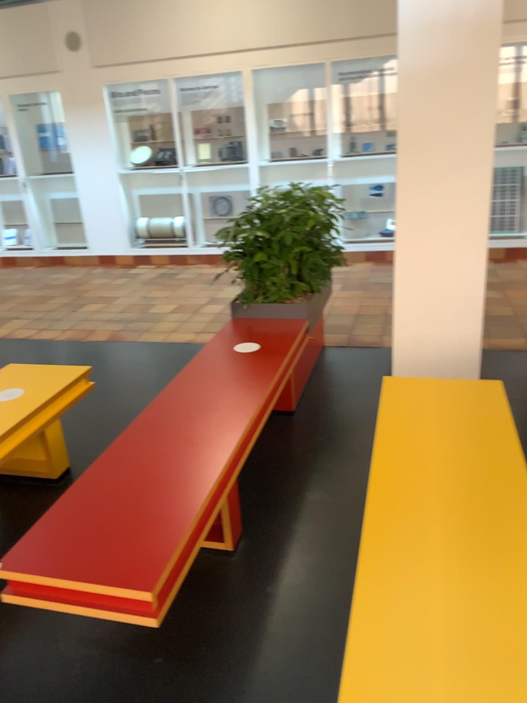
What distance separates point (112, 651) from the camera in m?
1.90

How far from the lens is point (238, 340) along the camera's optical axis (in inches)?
128

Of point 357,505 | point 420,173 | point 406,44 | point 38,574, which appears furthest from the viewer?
point 420,173

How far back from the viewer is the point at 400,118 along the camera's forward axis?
3.11 meters

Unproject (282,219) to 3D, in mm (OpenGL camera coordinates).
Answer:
(123, 748, -3502)

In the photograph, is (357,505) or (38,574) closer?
(38,574)

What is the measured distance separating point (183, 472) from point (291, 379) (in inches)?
47.8

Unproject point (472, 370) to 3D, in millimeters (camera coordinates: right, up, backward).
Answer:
(1276, -164, -3531)

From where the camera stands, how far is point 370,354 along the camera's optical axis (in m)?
4.03

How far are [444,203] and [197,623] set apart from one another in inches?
96.7

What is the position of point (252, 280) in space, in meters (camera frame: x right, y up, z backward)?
(-0.06, 0.40, -3.64)

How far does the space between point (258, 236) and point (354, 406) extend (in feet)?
3.89

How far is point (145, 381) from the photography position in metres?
3.89

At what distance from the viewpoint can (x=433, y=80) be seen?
300 centimetres

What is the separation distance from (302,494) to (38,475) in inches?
49.4

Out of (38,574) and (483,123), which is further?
(483,123)

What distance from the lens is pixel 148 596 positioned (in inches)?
62.1

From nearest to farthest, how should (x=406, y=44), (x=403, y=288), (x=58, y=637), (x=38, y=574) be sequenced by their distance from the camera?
(x=38, y=574) → (x=58, y=637) → (x=406, y=44) → (x=403, y=288)

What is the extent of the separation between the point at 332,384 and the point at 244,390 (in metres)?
1.12

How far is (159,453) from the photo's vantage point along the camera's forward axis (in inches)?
85.9

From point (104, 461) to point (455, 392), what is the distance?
1.44 m

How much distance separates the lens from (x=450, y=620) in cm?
137
